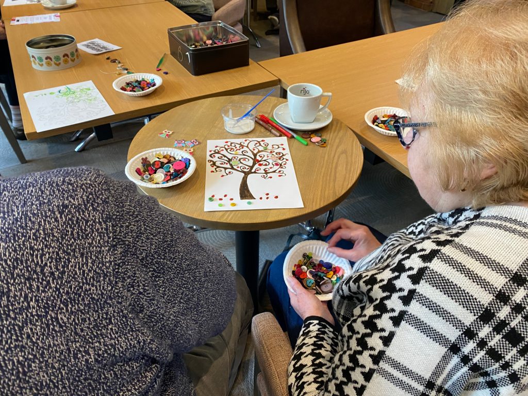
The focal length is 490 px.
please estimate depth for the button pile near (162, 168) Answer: Roughly 115.3 centimetres.
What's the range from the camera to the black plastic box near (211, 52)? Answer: About 151.4 centimetres.
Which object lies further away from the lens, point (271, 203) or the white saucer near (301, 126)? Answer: I'd go with the white saucer near (301, 126).
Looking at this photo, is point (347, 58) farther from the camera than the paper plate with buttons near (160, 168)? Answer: Yes
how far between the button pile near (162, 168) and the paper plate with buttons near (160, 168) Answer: Around 0.8 centimetres.
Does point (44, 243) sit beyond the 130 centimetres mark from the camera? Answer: No
